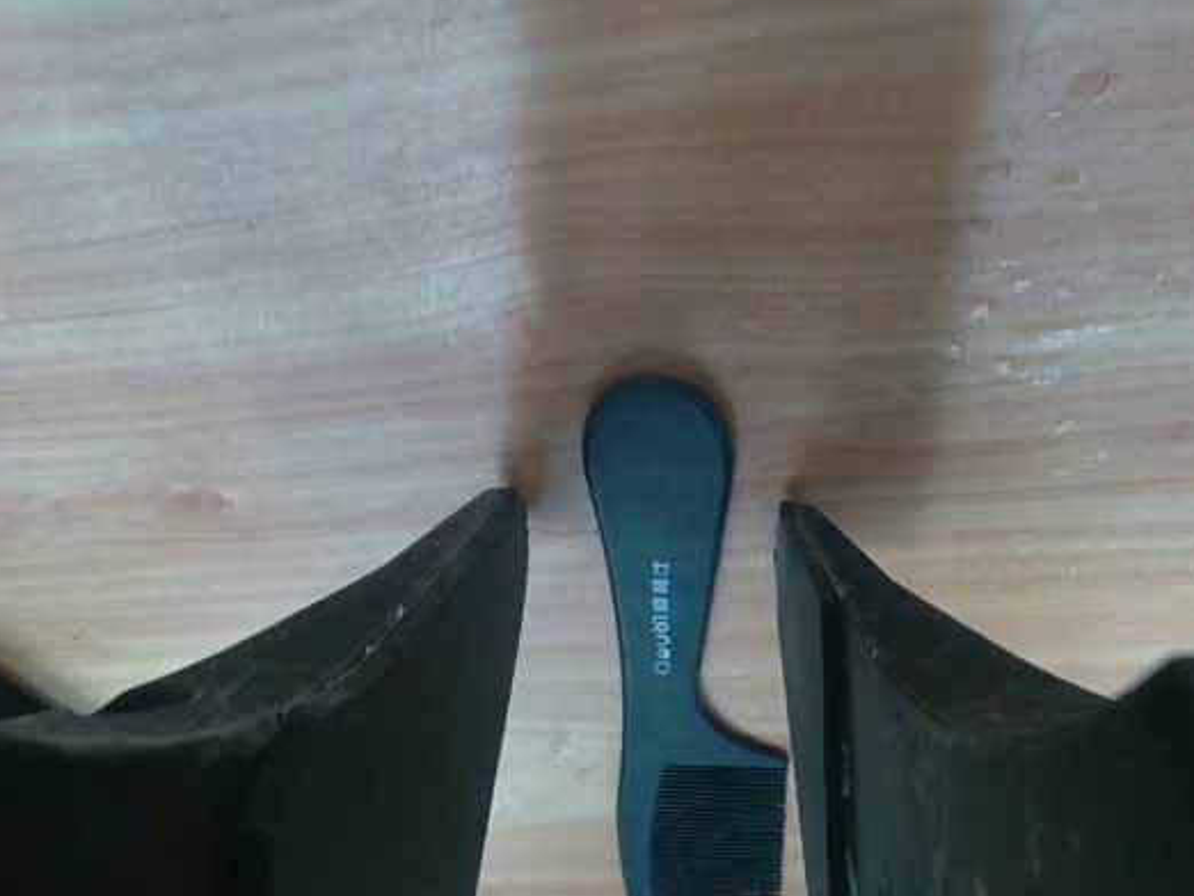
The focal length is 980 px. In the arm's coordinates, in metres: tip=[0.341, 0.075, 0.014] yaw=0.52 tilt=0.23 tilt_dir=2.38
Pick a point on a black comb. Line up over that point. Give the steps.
Black comb: at (698, 808)
Going straight down, the gripper lands at: (646, 515)
Gap right in the picture ≈ 0.008 m
Gap up in the picture ≈ -0.081 m
Picture right, in the arm's axes = (cos(yaw), sin(yaw)) = (cos(0.52), sin(0.52)) = (0.868, 0.497)
Picture up, in the arm's axes = (-sin(yaw), cos(yaw)) = (-0.497, 0.868)
Move = gap right · picture right + gap up · picture up = 0.008 · (0.868, 0.497) + (-0.081) · (-0.497, 0.868) = (0.047, -0.066) m
New position = tip + move = (0.341, 0.075) + (0.047, -0.066) = (0.388, 0.009) m
Length of the move = √(0.047² + (-0.066)²) = 0.081 m
Lined up to begin with (within 0.02 m)? 0.081 ≥ 0.02, so no
